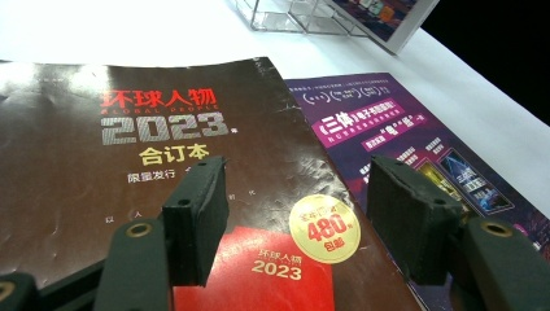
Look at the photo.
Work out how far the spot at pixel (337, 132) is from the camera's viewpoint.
About 23.5 cm.

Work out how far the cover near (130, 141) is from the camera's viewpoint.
About 17.1 cm.

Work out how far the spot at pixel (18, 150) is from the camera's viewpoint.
About 14.6 cm.

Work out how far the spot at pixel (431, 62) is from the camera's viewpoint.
About 43.0 cm.

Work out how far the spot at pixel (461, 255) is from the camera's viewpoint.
About 6.5 cm.

